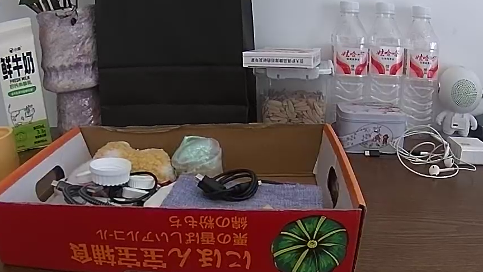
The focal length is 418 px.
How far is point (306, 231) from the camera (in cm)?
30.3
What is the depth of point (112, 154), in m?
0.48
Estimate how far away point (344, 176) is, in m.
0.36
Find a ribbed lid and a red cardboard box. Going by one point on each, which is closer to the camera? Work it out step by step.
Ribbed lid: pixel (109, 172), depth ≈ 38.7 cm
Red cardboard box: pixel (176, 253), depth ≈ 32.9 cm
Depths: 32.9 < 38.7
Closer to the camera: red cardboard box
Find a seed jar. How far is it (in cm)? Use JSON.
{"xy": [291, 99], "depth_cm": 61.3}
